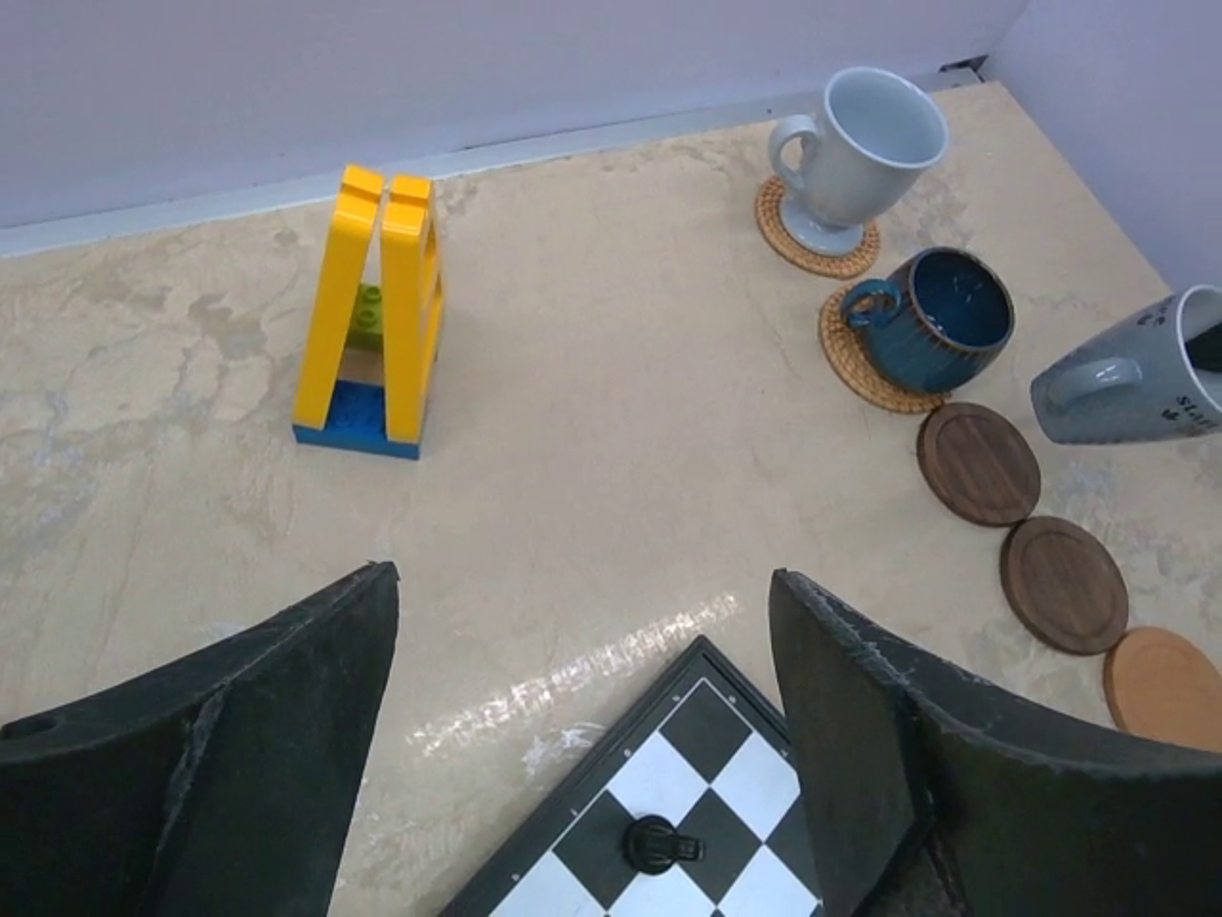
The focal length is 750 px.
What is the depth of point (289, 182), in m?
0.468
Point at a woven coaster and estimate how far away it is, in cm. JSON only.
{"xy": [833, 266], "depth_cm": 53.5}
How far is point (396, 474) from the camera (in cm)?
39.9
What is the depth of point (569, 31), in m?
0.489
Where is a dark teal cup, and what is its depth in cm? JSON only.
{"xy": [919, 333], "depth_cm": 44.9}
